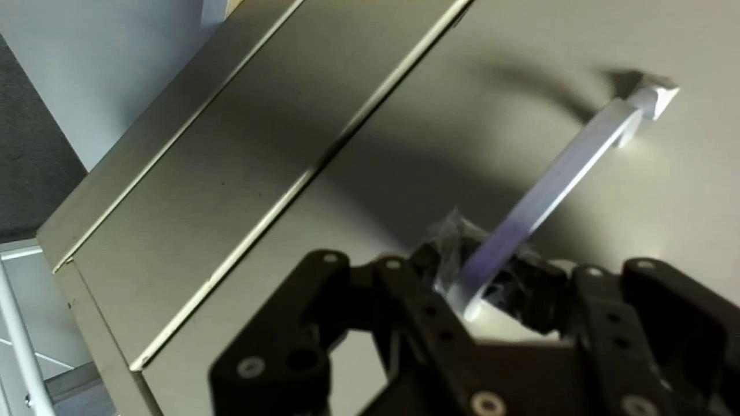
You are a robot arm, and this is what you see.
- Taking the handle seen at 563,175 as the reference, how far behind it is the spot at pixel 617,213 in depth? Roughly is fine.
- 26 mm farther.
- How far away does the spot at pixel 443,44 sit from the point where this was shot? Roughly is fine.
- Close to 210 mm.
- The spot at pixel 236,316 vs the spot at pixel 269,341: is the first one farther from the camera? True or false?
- true
